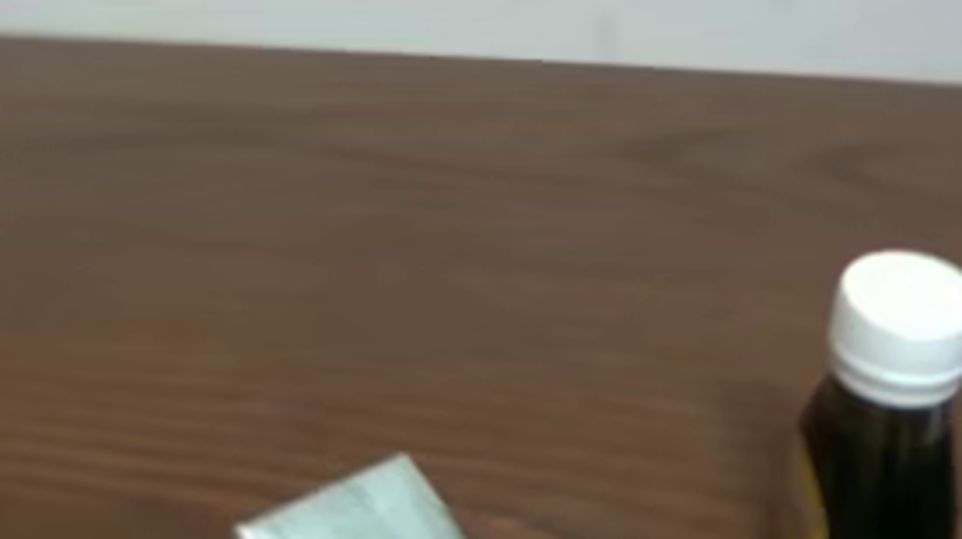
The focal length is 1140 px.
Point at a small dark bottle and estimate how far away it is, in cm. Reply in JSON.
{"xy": [865, 537], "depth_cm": 24.8}
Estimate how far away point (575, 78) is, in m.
0.597
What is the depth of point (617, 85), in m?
0.588
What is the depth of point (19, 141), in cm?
53.8
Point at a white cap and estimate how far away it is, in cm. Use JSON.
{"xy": [911, 309], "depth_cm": 23.0}
